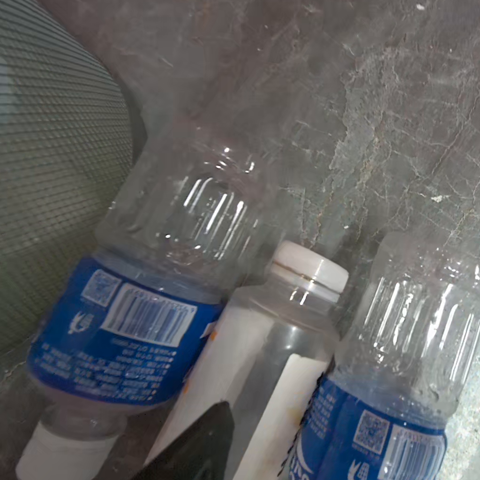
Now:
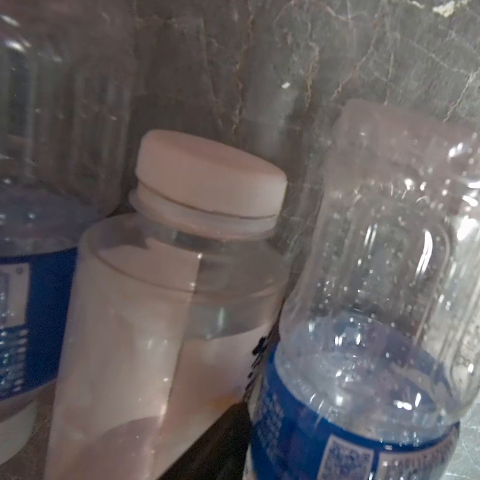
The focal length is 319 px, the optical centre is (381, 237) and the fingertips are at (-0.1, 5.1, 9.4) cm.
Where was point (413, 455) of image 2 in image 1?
[414, 432]
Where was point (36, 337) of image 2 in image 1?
[177, 359]
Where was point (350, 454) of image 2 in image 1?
[375, 421]
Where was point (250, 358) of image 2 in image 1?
[314, 384]
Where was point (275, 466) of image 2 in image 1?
[323, 442]
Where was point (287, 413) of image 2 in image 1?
[337, 401]
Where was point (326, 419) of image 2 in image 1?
[362, 401]
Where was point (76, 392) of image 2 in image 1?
[203, 394]
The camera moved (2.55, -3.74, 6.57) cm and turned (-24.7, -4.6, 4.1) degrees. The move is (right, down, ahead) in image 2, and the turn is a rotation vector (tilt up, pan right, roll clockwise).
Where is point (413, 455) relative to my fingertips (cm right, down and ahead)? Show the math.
In image 1: (414, 432)
Lens distortion: small
Corrected for the turn = (414, 432) rotated by (24.7, 4.6, -4.1) degrees = (442, 273)
Parallax in y = 273 - 455 = -182 px
Pixels from centre = 273 - 237 = 36 px
Depth = (focal length * move down - pixels from centre * move ahead) / parallax = (319 * (-3.74) - 36 * 6.57) / (-182) = (-1193.06 - 236.52) / (-182) = -1429.58 / (-182) = 7.9 cm
Right of the camera ~ 0.8 cm
Down from the camera ~ 5.0 cm
Offset = (right, down, depth) - fingertips = (0.8, 5.0, 7.9) - (-0.1, 5.1, 9.4) = (0.9, -0.1, -1.5) cm
Is that point where the fingertips would close? yes
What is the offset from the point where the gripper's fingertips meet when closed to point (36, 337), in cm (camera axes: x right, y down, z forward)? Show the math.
In image 1: (177, 359)
Lens distortion: small
Corrected for the turn = (177, 359) rotated by (24.7, 4.6, -4.1) degrees = (228, 226)
Parallax in x = 228 - 36 = 192 px
Pixels from centre = 228 - 381 = -153 px
Depth = (focal length * move right - pixels from centre * move ahead) / parallax = (319 * 2.55 - (-153) * 6.57) / 192 = (813.45 - (-1005.21)) / 192 = 1818.66 / 192 = 9.5 cm
Right of the camera ~ -10.3 cm
Down from the camera ~ 2.8 cm
Offset = (right, down, depth) - fingertips = (-10.3, 2.8, 9.5) - (-0.1, 5.1, 9.4) = (-10.2, -2.3, 0.1) cm
Is that point where the fingertips would close? no
